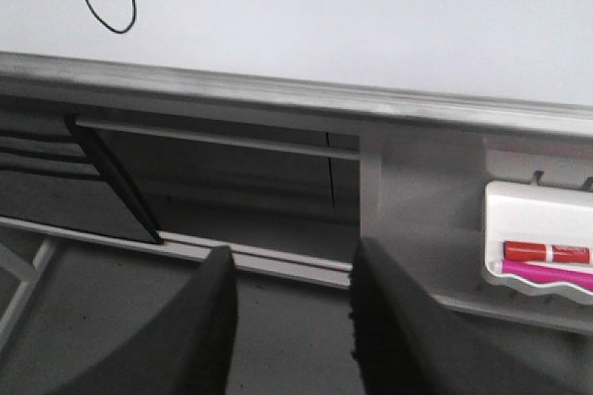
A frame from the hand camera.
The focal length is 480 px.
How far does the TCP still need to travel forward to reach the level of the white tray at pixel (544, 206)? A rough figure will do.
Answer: 27 centimeters
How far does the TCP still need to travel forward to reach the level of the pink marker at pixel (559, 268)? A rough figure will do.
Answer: 23 centimeters
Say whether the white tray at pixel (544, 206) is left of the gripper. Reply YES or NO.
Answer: NO
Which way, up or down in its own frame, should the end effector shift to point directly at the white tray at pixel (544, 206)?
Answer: down
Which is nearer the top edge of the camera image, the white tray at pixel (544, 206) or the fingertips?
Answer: the white tray at pixel (544, 206)
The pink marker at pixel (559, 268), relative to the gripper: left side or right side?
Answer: right
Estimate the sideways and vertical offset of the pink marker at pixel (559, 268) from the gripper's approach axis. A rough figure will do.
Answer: right by 22 centimeters and down by 16 centimeters
